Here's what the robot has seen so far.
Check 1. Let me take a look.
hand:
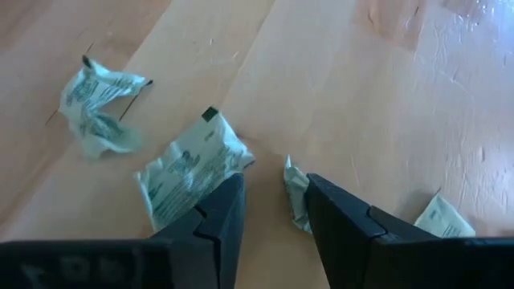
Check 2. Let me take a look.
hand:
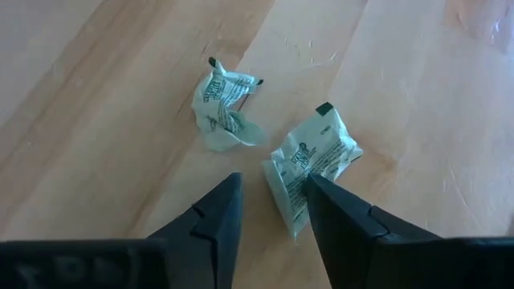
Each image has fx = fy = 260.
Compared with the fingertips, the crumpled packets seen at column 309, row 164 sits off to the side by 1.2 centimetres to the right.
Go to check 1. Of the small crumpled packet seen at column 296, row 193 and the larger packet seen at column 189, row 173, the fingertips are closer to the small crumpled packet.
